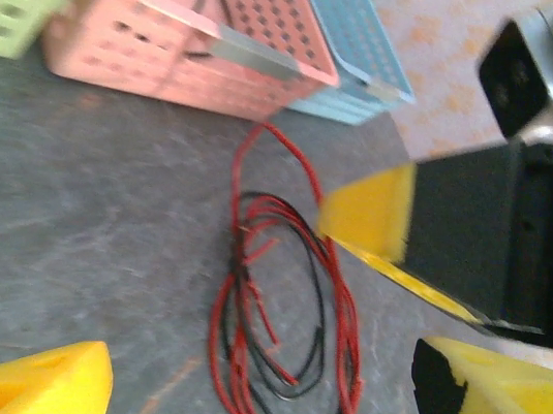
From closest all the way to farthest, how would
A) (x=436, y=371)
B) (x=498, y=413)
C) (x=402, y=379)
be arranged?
1. (x=498, y=413)
2. (x=436, y=371)
3. (x=402, y=379)

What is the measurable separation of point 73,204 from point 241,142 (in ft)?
0.539

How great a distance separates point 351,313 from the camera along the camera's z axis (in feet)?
1.160

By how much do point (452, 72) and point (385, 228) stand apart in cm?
67.2

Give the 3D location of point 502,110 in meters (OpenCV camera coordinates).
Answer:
(0.101, -0.043, 0.187)

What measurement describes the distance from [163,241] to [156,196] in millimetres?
30

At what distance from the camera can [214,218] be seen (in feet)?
0.936

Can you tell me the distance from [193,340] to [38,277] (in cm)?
9.2

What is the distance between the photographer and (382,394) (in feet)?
1.170

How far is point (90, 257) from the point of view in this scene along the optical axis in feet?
0.674

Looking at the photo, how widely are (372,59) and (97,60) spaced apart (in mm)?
402

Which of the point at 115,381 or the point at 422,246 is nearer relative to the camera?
the point at 422,246

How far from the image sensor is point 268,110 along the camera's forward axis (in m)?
0.355

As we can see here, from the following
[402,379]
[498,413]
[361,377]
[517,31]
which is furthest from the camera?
[402,379]

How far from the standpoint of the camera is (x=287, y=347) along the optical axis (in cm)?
29.0

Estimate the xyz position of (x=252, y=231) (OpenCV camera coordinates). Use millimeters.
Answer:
(-18, 18, 304)

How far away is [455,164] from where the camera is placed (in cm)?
13.5

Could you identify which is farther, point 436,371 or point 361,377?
point 361,377

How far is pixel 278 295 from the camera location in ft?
0.999

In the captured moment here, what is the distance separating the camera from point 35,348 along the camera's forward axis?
17.0cm

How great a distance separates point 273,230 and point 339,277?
0.078 metres

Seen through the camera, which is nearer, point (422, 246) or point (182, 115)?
point (422, 246)

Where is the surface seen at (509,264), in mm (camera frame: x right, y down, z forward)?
(72, 18, 129)
